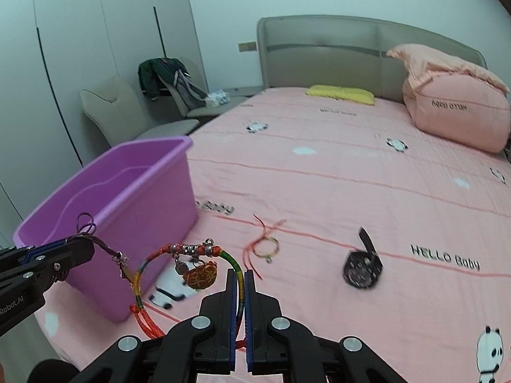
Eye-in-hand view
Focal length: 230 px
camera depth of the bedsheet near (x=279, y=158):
26.9 in
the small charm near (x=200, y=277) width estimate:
0.8 in
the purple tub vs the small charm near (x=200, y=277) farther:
The purple tub
